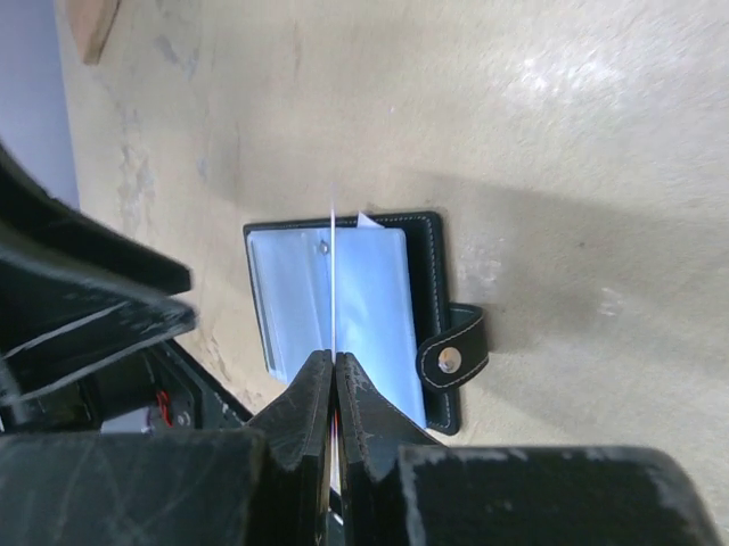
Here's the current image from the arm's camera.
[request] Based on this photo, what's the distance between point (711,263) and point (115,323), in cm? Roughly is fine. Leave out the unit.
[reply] 22
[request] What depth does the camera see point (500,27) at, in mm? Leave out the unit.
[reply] 179
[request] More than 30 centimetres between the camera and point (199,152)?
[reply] yes
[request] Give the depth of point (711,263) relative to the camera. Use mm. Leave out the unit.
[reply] 148
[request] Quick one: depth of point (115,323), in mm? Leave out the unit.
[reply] 212
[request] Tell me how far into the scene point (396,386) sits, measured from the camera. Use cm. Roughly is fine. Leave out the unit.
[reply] 24
